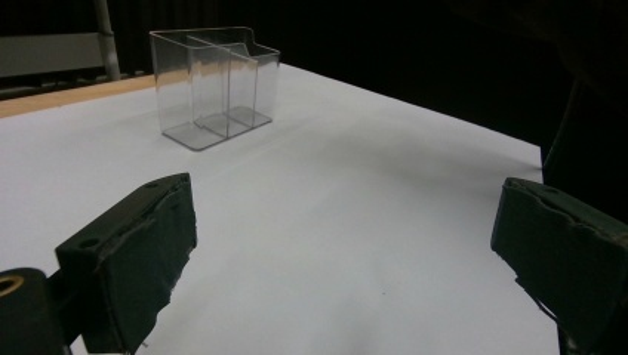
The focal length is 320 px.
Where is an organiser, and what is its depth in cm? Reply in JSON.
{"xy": [216, 70], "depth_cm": 30.2}
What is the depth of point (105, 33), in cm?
150.6
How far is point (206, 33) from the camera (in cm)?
34.2
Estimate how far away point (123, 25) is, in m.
1.997
